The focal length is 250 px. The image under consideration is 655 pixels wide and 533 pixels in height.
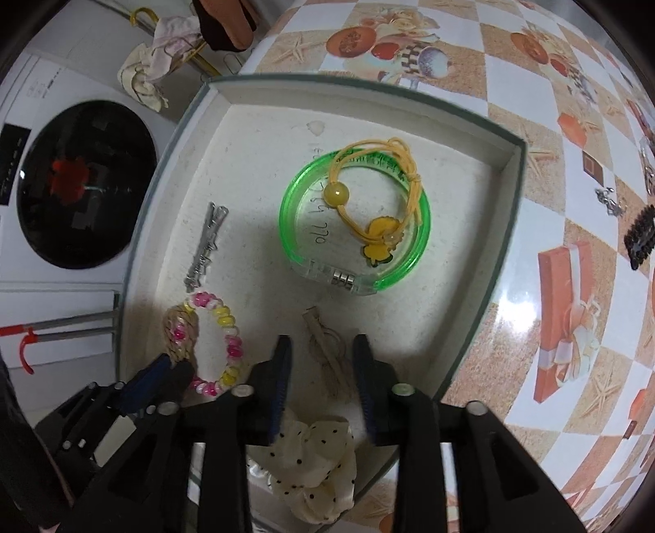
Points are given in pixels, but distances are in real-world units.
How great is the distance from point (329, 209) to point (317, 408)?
0.12 metres

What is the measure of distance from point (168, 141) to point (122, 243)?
0.38m

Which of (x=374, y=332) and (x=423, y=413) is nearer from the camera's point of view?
(x=423, y=413)

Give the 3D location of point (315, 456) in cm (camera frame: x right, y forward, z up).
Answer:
(-0.2, 9.6, -8.1)

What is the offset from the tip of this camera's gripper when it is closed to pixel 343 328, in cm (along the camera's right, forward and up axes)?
(1.1, 0.6, 1.0)

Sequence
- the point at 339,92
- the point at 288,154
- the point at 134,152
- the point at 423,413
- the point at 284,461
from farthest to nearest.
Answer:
the point at 134,152
the point at 288,154
the point at 339,92
the point at 284,461
the point at 423,413

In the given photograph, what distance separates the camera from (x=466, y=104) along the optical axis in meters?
0.12

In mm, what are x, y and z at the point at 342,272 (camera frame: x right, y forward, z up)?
(11, 132, 4)

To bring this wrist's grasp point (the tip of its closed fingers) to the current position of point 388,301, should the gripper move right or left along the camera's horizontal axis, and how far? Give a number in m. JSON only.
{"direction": "right", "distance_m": 0.034}

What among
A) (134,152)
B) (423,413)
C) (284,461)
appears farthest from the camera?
(134,152)

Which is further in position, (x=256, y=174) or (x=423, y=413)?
(x=256, y=174)

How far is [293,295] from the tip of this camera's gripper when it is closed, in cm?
3.5

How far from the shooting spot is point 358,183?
132mm

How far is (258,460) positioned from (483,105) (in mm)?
248

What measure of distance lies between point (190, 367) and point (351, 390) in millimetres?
109

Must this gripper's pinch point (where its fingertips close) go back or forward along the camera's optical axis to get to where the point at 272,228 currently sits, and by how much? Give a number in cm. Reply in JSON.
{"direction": "forward", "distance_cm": 1.8}

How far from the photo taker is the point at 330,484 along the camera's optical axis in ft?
0.31

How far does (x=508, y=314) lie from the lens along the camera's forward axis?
0.11 meters

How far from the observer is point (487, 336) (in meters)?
0.12

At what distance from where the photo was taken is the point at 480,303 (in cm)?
9.1

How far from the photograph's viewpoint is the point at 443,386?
0.09 meters

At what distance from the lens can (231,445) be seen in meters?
0.05

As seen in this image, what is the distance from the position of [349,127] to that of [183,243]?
145 mm

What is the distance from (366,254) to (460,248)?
5.2cm

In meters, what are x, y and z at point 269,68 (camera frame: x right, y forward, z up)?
(-0.045, 0.159, 0.183)

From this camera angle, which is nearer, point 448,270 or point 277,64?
point 448,270

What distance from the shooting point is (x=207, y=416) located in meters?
0.07
